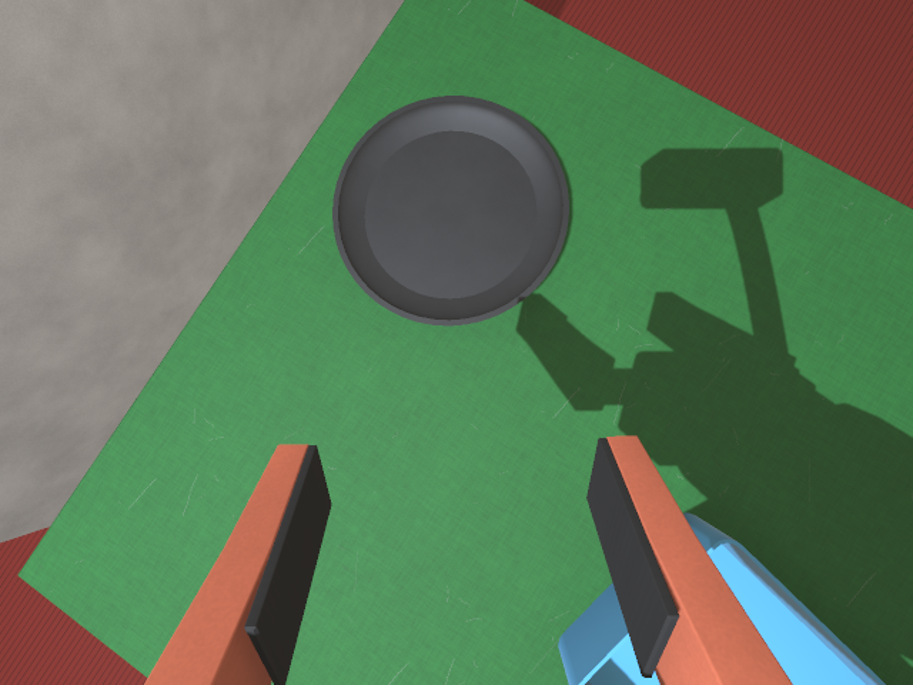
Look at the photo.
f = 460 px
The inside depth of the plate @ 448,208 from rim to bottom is 1.0 cm.
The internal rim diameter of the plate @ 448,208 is 16.5 cm.
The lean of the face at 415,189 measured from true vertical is 90 deg.
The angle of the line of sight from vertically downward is 6 deg.
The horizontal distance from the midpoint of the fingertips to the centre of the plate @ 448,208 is 15.2 cm.
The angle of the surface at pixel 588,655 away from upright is 0 deg.
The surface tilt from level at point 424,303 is 23 deg.
